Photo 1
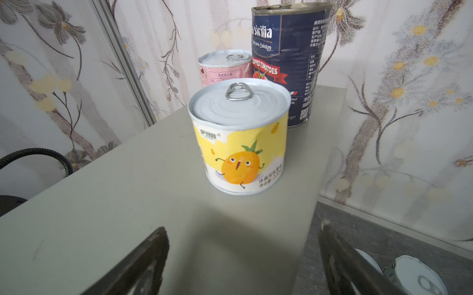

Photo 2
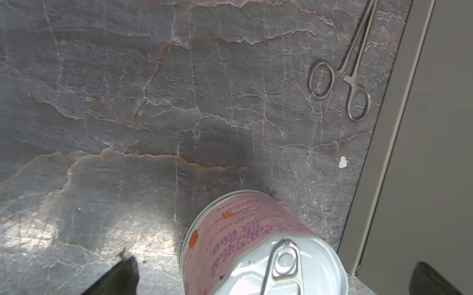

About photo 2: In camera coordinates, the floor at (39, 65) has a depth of fourteen centimetres.
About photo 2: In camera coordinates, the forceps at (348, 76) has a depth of nineteen centimetres.
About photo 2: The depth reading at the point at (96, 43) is fifteen centimetres.
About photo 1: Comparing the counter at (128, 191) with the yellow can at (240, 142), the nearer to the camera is the yellow can.
